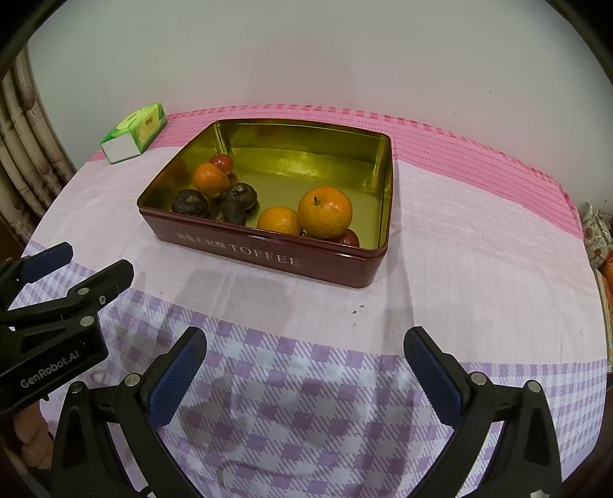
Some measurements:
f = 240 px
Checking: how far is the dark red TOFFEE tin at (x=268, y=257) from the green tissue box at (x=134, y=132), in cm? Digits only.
38.7
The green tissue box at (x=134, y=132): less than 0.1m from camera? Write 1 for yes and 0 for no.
0
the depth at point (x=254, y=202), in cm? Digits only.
23.7
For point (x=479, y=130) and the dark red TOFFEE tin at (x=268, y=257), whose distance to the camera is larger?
point (x=479, y=130)
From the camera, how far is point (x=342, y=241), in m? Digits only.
0.185
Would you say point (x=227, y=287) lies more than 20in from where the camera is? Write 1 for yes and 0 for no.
0
